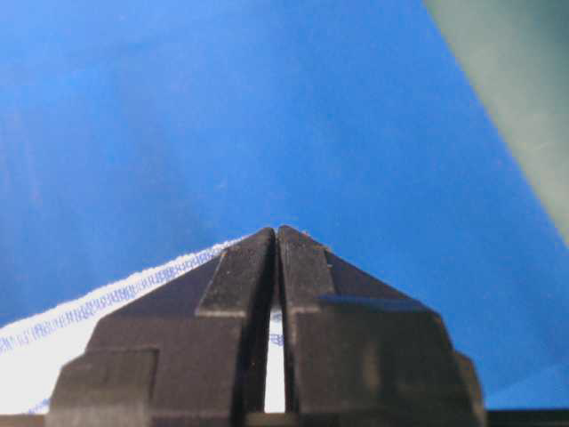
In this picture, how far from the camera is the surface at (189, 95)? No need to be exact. Approx. 35 centimetres
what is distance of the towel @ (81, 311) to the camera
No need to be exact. Approx. 29 centimetres
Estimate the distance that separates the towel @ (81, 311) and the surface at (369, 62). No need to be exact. Approx. 22 centimetres
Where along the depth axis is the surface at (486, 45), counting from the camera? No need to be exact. Approx. 35 centimetres
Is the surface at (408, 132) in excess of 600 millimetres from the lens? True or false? False
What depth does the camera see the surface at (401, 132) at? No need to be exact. Approx. 34 centimetres
